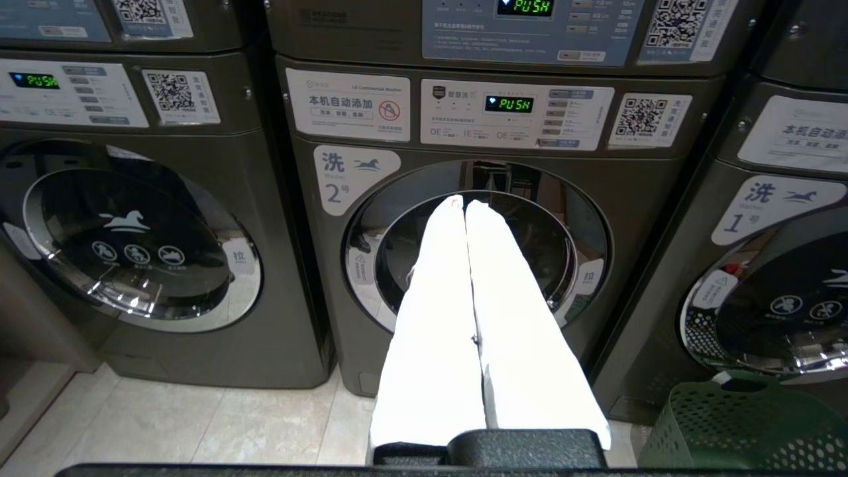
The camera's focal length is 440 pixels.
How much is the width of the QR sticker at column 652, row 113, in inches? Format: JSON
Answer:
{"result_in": 4.1}
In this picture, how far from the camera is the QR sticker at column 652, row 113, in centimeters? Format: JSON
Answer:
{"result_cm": 65.3}
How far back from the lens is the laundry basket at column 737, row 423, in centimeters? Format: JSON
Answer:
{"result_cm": 110.2}
